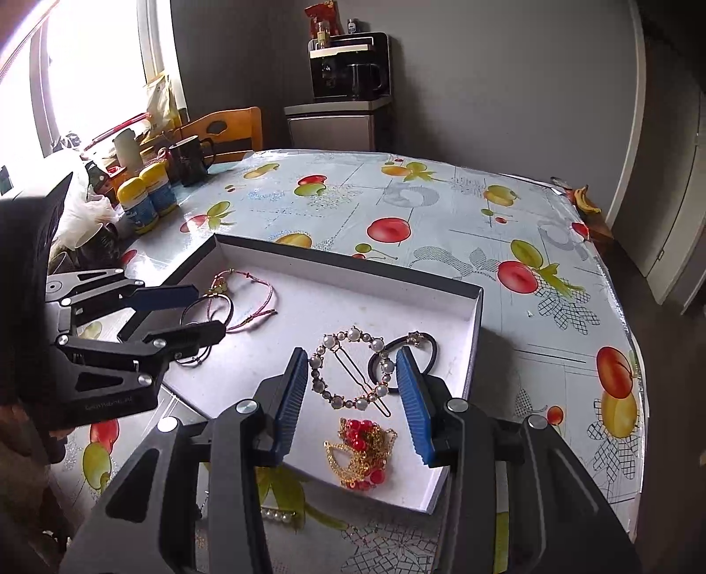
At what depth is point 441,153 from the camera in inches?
47.10

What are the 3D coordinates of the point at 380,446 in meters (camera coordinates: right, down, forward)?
(0.019, 0.101, 0.154)

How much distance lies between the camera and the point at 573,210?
363 millimetres

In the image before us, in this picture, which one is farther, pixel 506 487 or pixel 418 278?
pixel 418 278

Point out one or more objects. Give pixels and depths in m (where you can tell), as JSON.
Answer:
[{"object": "coffee machine", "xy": [347, 65], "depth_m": 0.943}, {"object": "black mug", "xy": [189, 160], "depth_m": 0.522}, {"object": "pearl bar clip", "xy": [276, 515], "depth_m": 0.124}, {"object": "wooden chair", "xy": [228, 127], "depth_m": 0.691}, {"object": "round pearl hair clip", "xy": [354, 334]}]

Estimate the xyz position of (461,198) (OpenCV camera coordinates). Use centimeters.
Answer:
(17.7, -14.5, 38.8)

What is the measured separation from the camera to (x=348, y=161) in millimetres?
525

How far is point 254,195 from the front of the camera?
454 millimetres

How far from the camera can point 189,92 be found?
77.9 cm

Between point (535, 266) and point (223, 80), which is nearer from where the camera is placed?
point (535, 266)

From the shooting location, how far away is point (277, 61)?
108.7cm

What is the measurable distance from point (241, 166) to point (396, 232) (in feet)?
1.59

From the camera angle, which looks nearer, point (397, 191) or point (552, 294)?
point (552, 294)

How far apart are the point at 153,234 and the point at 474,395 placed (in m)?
0.55

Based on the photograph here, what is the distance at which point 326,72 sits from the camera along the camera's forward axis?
3.362ft

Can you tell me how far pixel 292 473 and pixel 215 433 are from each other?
11.9cm

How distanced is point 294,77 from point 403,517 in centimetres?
170.1

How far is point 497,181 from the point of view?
0.44m
